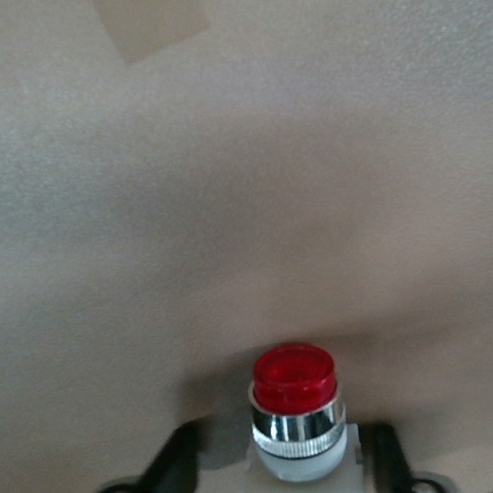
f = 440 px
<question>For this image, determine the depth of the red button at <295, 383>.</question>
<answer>Approximately 4.8 in.</answer>
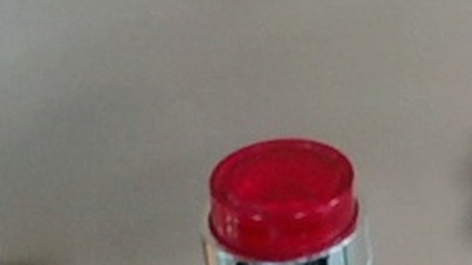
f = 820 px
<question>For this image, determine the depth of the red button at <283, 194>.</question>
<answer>Approximately 5.3 in.</answer>
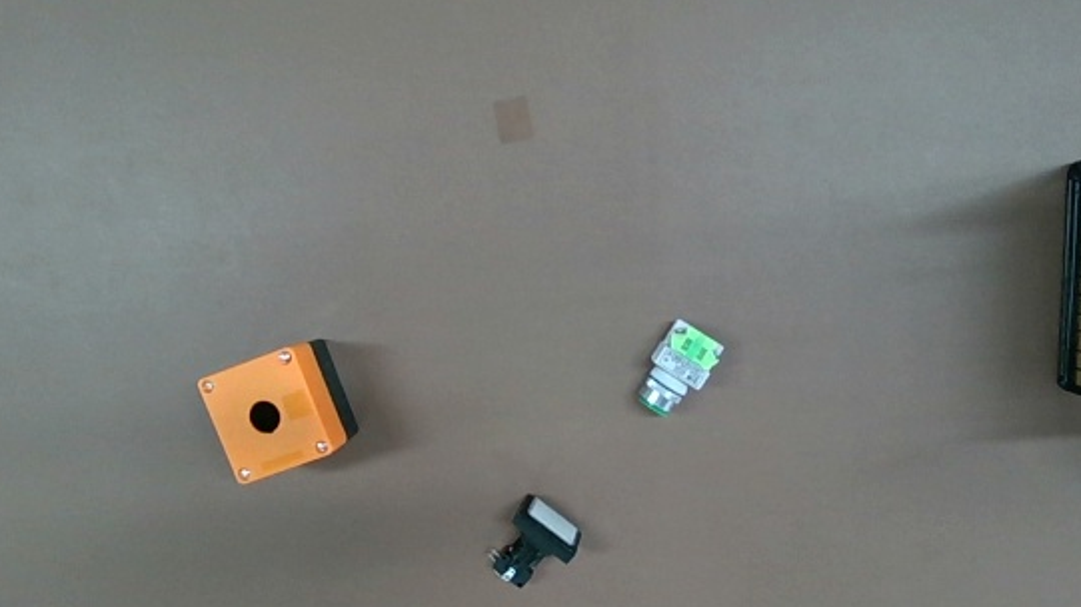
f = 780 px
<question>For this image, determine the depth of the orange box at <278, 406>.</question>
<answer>Approximately 20.2 in.</answer>
